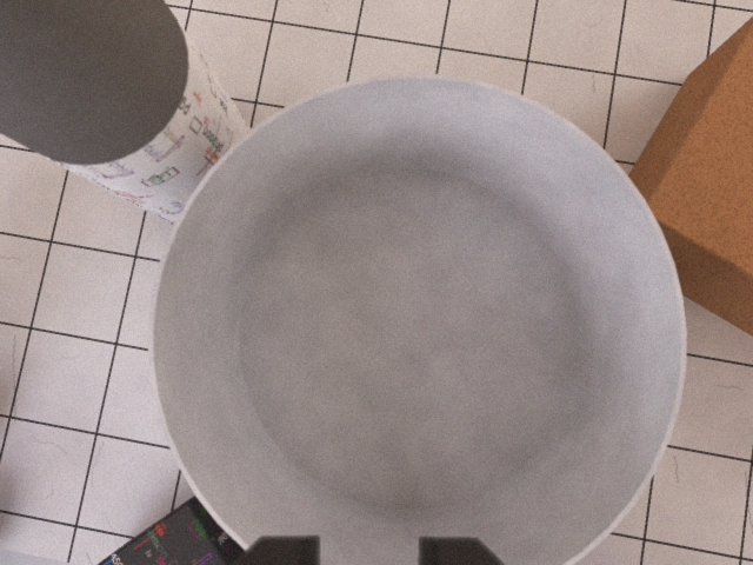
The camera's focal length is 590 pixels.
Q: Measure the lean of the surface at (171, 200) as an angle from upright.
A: 0 deg
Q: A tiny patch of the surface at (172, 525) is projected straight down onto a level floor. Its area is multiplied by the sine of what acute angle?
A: 90 deg
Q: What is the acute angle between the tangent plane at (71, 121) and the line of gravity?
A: 27 deg
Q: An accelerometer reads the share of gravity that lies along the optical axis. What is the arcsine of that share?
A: 84 deg
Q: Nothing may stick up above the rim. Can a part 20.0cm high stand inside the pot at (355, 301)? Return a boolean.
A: False
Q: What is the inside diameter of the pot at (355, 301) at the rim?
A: 18.1cm
